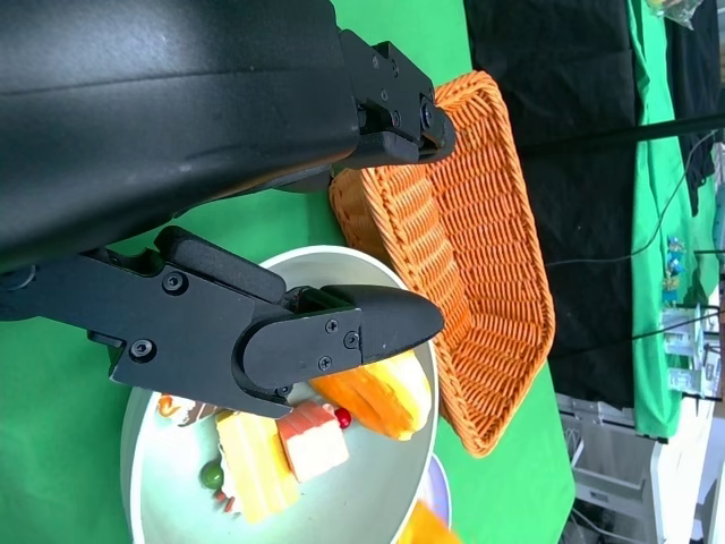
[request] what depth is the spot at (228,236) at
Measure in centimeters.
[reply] 30.2 cm
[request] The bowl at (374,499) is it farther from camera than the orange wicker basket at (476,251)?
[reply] no
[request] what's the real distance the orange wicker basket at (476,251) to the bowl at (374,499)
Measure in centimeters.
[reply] 25.9 cm
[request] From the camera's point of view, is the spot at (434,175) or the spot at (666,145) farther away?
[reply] the spot at (666,145)
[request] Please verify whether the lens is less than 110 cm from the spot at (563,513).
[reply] yes
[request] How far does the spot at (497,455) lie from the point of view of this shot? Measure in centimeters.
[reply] 56.0 cm
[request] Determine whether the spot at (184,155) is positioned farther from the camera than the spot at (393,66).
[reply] no
